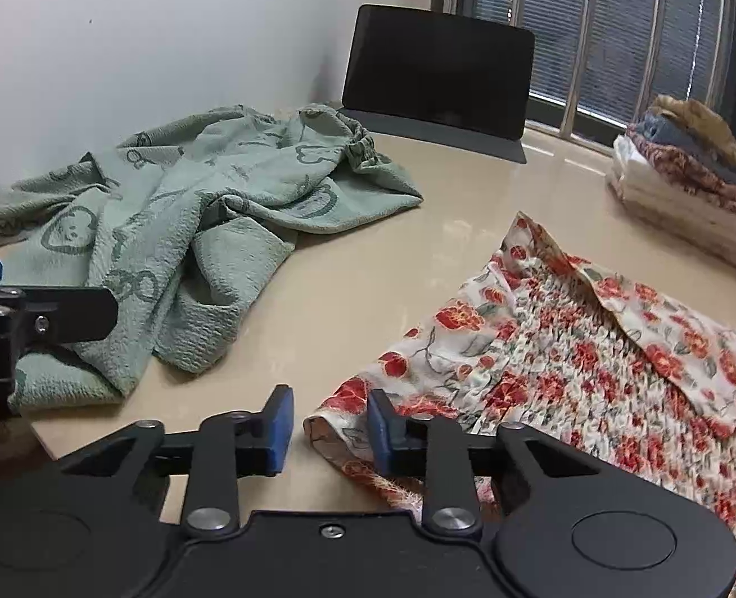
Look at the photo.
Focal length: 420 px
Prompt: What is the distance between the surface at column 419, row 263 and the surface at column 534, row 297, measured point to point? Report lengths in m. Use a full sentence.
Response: Going straight from the surface at column 419, row 263 to the surface at column 534, row 297 covers 0.08 m.

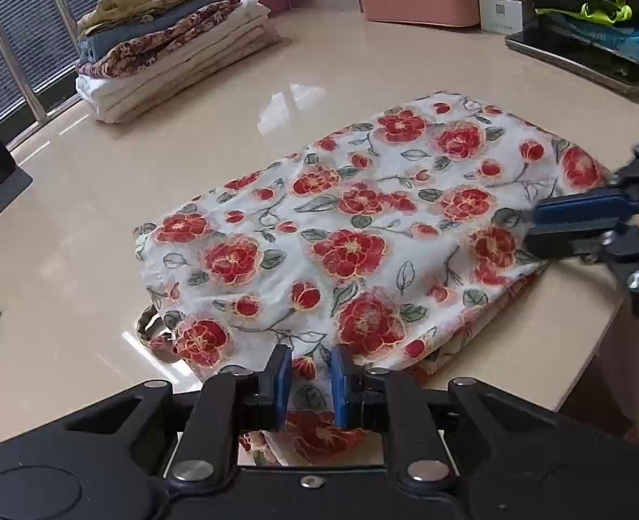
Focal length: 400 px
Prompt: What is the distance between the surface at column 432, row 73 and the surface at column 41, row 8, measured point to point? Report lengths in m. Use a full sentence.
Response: Going straight from the surface at column 432, row 73 to the surface at column 41, row 8 covers 0.69 m.

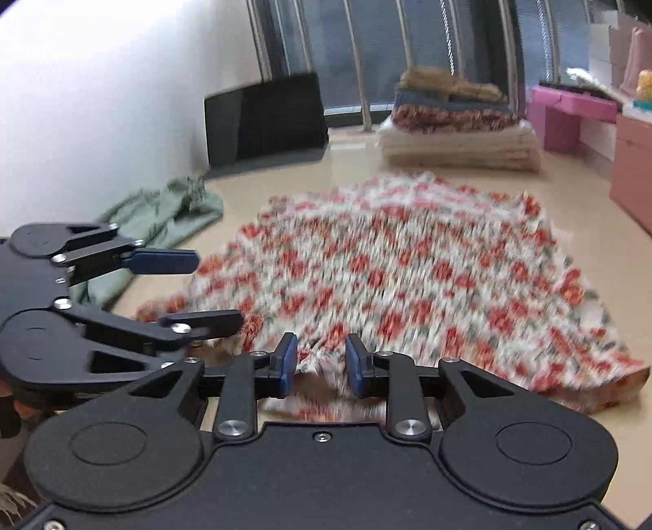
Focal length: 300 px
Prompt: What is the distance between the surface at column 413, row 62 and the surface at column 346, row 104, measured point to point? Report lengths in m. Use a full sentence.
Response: Going straight from the surface at column 413, row 62 to the surface at column 346, row 104 covers 0.23 m.

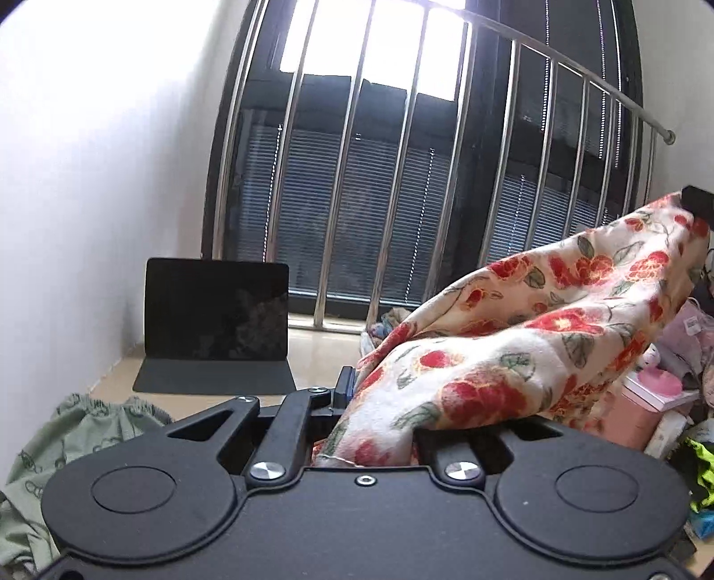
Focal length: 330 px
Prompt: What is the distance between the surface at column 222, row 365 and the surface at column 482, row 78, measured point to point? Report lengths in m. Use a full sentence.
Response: Going straight from the surface at column 222, row 365 to the surface at column 482, row 78 covers 0.89 m.

